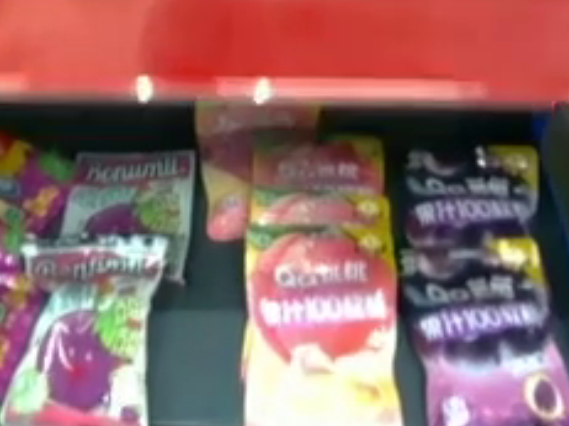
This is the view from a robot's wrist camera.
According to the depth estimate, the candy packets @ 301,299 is 61.2 centimetres from the camera.
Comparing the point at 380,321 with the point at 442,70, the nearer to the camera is the point at 442,70.
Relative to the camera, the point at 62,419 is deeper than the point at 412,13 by 31.3 centimetres.
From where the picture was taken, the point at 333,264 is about 62.4 centimetres away.
